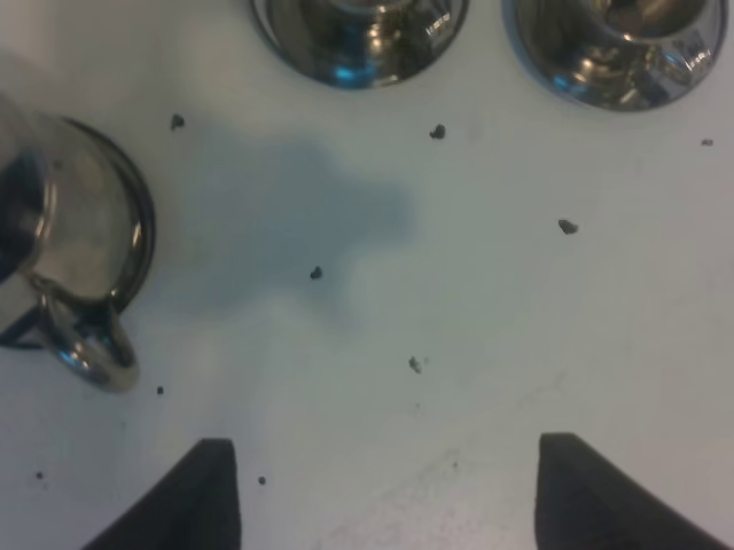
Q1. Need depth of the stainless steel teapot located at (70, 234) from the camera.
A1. 23.9 centimeters or so.

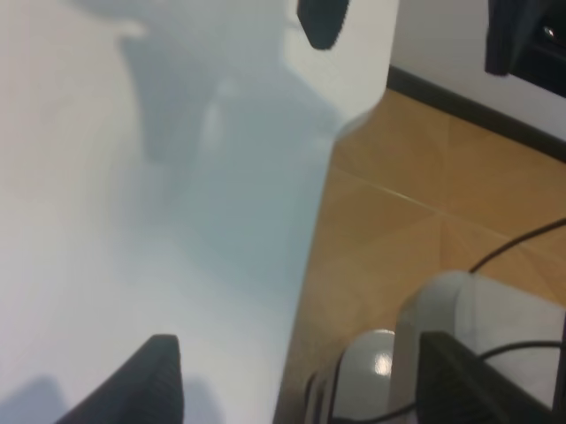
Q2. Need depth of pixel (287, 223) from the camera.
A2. 24.1 centimeters or so.

